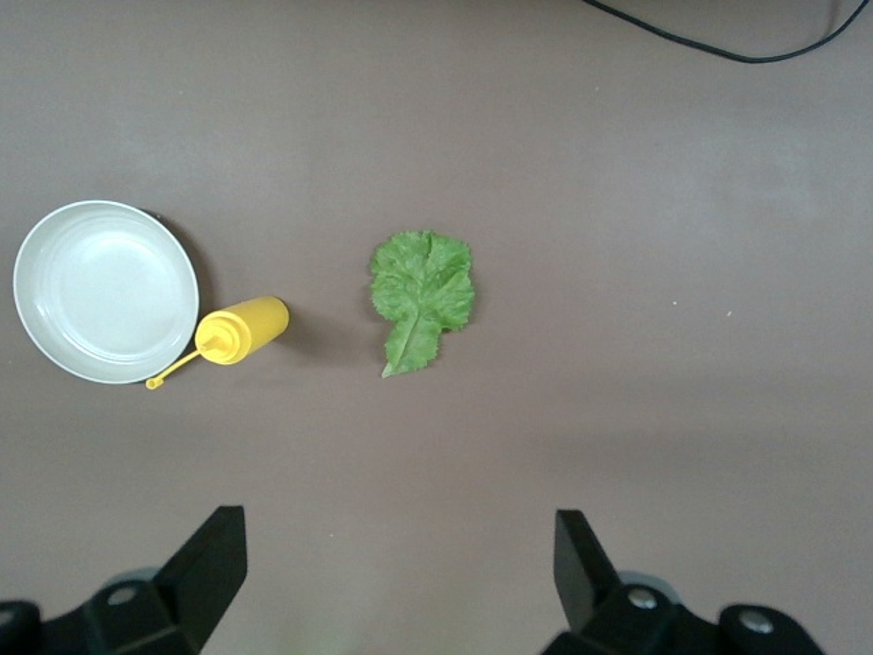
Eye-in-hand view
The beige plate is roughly 20 centimeters across.
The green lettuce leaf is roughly 11 centimeters across.
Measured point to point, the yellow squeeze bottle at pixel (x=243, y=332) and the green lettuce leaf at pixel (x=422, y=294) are 19 centimeters apart.
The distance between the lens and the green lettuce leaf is 57 centimeters.
